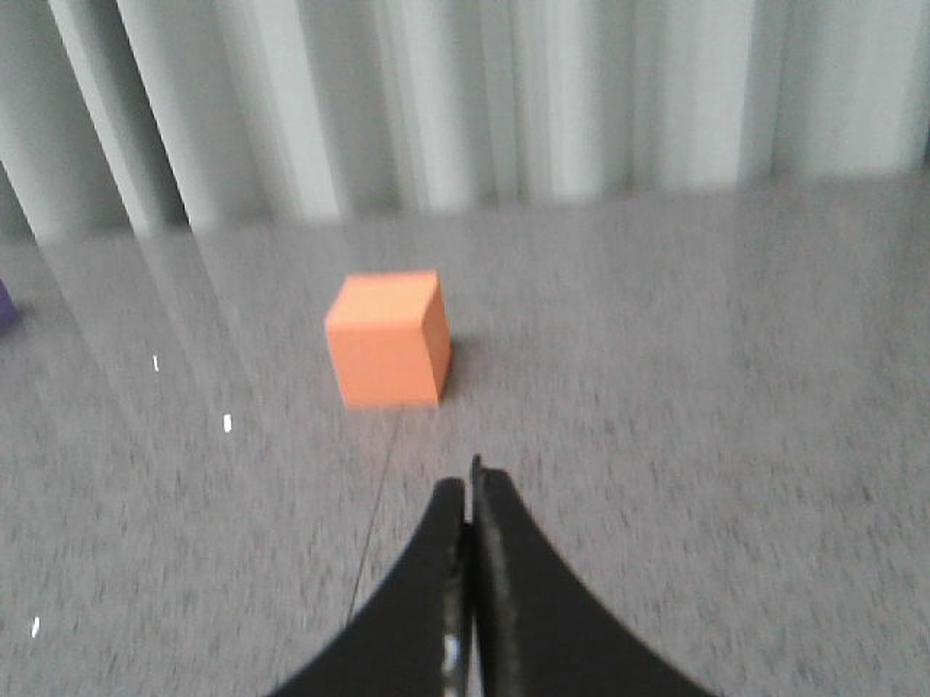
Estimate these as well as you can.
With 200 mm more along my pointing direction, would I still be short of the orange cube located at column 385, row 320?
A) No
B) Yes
B
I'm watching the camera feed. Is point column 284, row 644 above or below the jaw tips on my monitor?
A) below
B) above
A
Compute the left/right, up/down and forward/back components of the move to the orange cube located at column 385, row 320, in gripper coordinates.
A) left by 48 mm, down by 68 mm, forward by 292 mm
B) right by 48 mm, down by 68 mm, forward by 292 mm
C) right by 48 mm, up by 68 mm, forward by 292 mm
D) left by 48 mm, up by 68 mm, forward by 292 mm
A
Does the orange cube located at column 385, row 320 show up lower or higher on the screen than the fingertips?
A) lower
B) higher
B
